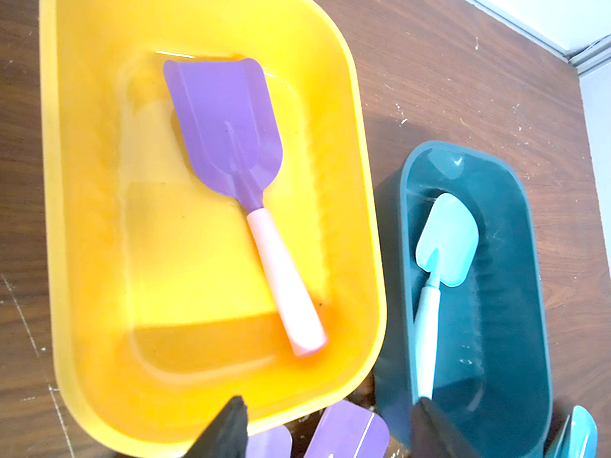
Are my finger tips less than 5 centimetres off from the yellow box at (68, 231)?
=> No
